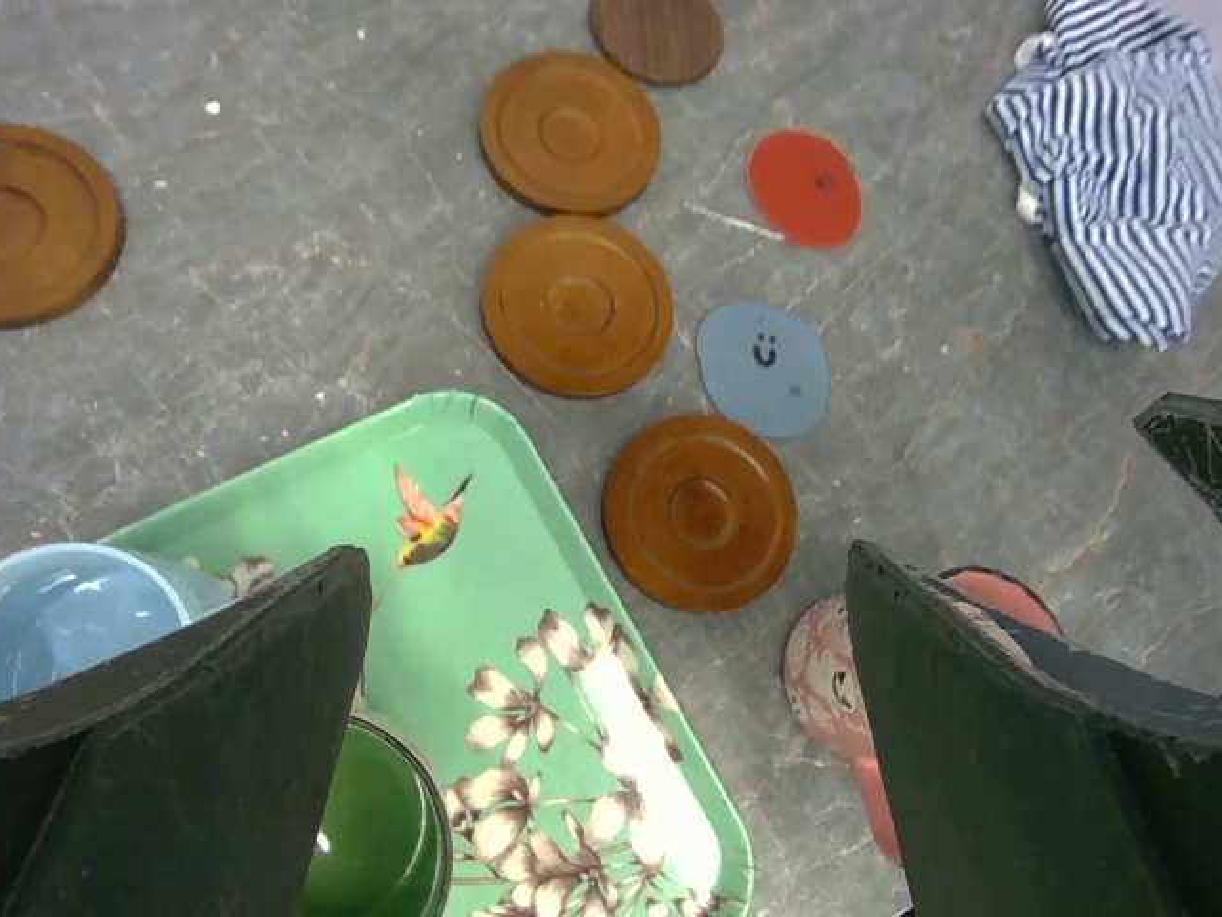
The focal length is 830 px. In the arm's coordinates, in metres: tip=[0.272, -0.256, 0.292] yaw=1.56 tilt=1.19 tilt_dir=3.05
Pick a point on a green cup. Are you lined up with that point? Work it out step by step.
Green cup: at (379, 868)
Going straight down, the gripper lands at: (493, 659)
Gap right in the picture ≈ -0.044 m
Gap up in the picture ≈ -0.079 m
Picture right, in the arm's axes = (cos(yaw), sin(yaw)) = (cos(1.56), sin(1.56)) = (0.011, 1.000)
Picture up, in the arm's axes = (-sin(yaw), cos(yaw)) = (-1.000, 0.011)
Move = gap right × picture right + gap up × picture up = -0.044 × (0.011, 1.000) + (-0.079) × (-1.000, 0.011) = (0.079, -0.045) m
Target = tip + move = (0.272, -0.256) + (0.079, -0.045) = (0.351, -0.301) m
Distance to move = √(0.079² + (-0.045)²) = 0.091 m
Lined up (within 0.02 m)? 0.091 ≥ 0.02, so no
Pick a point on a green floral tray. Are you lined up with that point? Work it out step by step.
Green floral tray: at (514, 682)
Going straight down, the gripper lands at: (493, 659)
Gap right in the picture ≈ 0.011 m
Gap up in the picture ≈ -0.011 m
Picture right, in the arm's axes = (cos(yaw), sin(yaw)) = (cos(1.56), sin(1.56)) = (0.011, 1.000)
Picture up, in the arm's axes = (-sin(yaw), cos(yaw)) = (-1.000, 0.011)
Move = gap right × picture right + gap up × picture up = 0.011 × (0.011, 1.000) + (-0.011) × (-1.000, 0.011) = (0.011, 0.011) m
Target = tip + move = (0.272, -0.256) + (0.011, 0.011) = (0.283, -0.245) m
Distance to move = √(0.011² + 0.011²) = 0.016 m
Lined up (within 0.02 m)? 0.016 < 0.02, so yes
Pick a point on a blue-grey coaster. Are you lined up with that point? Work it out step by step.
Blue-grey coaster: at (760, 354)
Going straight down, the gripper lands at: (493, 659)
Gap right in the picture ≈ 0.152 m
Gap up in the picture ≈ 0.178 m
Picture right, in the arm's axes = (cos(yaw), sin(yaw)) = (cos(1.56), sin(1.56)) = (0.011, 1.000)
Picture up, in the arm's axes = (-sin(yaw), cos(yaw)) = (-1.000, 0.011)
Move = gap right × picture right + gap up × picture up = 0.152 × (0.011, 1.000) + 0.178 × (-1.000, 0.011) = (-0.176, 0.154) m
Target = tip + move = (0.272, -0.256) + (-0.176, 0.154) = (0.096, -0.102) m
Distance to move = √((-0.176)² + 0.154²) = 0.234 m
Lined up (within 0.02 m)? 0.234 ≥ 0.02, so no
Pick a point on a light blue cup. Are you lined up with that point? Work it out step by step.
Light blue cup: at (63, 602)
Going straight down, the gripper lands at: (493, 659)
Gap right in the picture ≈ -0.190 m
Gap up in the picture ≈ 0.022 m
Picture right, in the arm's axes = (cos(yaw), sin(yaw)) = (cos(1.56), sin(1.56)) = (0.011, 1.000)
Picture up, in the arm's axes = (-sin(yaw), cos(yaw)) = (-1.000, 0.011)
Move = gap right × picture right + gap up × picture up = -0.190 × (0.011, 1.000) + 0.022 × (-1.000, 0.011) = (-0.024, -0.190) m
Target = tip + move = (0.272, -0.256) + (-0.024, -0.190) = (0.248, -0.446) m
Distance to move = √((-0.024)² + (-0.190)²) = 0.192 m
Lined up (within 0.02 m)? 0.192 ≥ 0.02, so no
